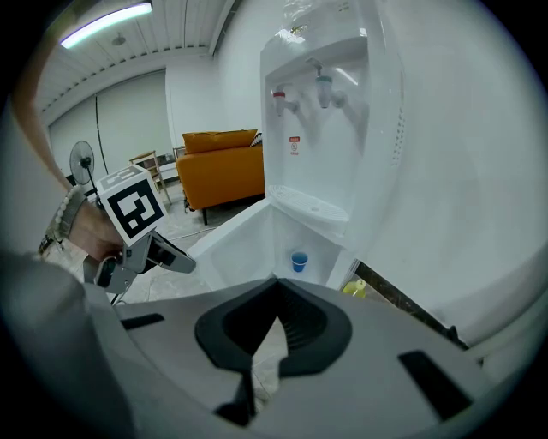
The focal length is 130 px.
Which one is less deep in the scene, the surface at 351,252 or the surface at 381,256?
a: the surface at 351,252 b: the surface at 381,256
a: the surface at 351,252
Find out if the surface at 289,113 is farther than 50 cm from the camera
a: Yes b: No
b: No
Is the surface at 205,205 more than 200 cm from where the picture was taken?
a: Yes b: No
b: No
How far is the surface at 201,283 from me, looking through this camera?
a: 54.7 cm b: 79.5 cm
a: 54.7 cm
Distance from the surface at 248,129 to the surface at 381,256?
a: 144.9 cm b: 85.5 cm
a: 144.9 cm
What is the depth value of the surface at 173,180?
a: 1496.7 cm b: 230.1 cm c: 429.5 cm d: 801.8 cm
b: 230.1 cm
